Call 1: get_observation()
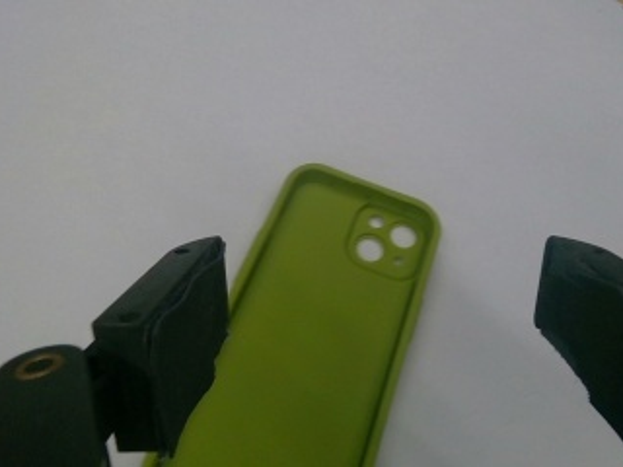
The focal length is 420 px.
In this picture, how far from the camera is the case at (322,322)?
Estimated at 0.179 m.

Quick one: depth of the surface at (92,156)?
The depth is 0.211 m.

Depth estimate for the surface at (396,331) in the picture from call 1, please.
The depth is 0.178 m.

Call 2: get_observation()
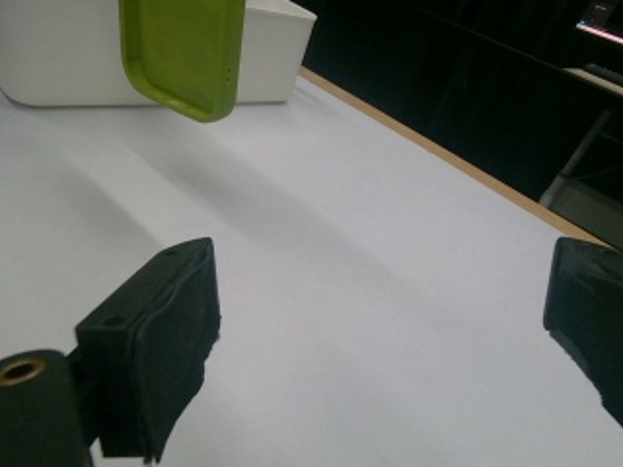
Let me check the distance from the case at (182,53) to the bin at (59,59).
Estimated: 0.146 m.

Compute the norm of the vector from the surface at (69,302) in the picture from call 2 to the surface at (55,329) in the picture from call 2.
~0.015 m

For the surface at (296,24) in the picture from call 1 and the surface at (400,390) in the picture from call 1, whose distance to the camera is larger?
The farther one is the surface at (296,24) in the picture from call 1.

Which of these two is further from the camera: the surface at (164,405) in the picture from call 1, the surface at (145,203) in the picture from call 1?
I'd go with the surface at (145,203) in the picture from call 1.

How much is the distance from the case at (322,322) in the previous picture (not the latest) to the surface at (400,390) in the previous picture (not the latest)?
About 0.042 m apart.

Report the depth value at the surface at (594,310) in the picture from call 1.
The surface at (594,310) in the picture from call 1 sits about 0.075 m away.

